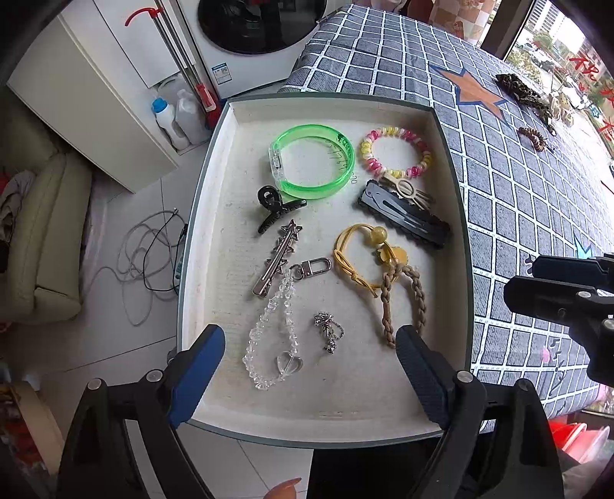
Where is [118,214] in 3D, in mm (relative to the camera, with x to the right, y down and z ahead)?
(-907, -228, 838)

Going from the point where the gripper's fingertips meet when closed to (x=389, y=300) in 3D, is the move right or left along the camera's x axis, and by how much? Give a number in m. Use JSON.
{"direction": "right", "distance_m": 0.062}

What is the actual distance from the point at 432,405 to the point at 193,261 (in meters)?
0.176

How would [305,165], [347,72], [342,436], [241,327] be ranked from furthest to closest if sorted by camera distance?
[347,72], [305,165], [241,327], [342,436]

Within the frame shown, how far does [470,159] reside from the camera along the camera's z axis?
8.08 inches

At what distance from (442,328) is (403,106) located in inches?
8.37

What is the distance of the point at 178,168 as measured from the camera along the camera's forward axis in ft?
2.856

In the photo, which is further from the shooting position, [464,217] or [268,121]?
[268,121]

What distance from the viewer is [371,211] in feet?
0.624

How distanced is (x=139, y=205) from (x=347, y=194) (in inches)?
41.01

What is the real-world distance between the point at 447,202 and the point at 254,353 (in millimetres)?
204

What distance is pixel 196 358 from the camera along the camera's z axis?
0.078 m

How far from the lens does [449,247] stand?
174mm

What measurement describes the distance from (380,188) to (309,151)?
0.075 metres

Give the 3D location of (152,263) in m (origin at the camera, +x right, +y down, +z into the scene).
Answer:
(-0.613, 0.003, 0.783)

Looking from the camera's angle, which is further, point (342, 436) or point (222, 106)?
point (222, 106)

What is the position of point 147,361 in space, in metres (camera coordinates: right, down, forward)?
(-0.630, 0.385, 0.709)

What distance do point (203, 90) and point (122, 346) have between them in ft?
3.540

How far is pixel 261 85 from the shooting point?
2.942 ft

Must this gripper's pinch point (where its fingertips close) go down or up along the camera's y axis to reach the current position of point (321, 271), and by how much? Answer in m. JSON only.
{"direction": "up", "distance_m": 0.028}

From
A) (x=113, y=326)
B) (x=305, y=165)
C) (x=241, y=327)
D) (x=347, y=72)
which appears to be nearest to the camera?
(x=241, y=327)

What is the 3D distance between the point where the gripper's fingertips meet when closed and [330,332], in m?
0.048

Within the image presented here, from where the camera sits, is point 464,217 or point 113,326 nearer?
point 464,217

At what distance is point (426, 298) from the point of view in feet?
0.574

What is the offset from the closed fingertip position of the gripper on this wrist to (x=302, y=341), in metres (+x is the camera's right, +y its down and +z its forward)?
(-0.005, 0.025, 0.042)

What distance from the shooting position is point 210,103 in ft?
2.199

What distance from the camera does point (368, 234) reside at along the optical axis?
186 millimetres
